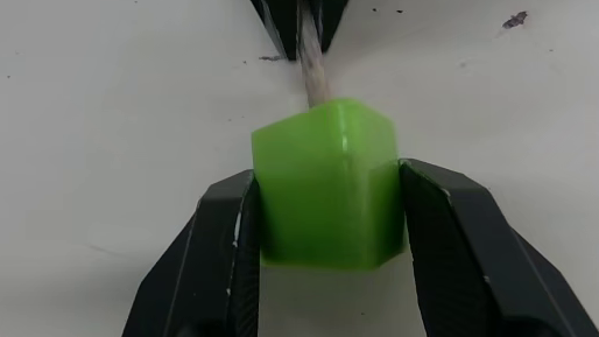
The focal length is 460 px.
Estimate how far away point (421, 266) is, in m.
0.082
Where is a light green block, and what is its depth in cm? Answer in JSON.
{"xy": [329, 185], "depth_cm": 8.1}
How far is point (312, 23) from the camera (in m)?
0.097
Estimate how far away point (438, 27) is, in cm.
10.7
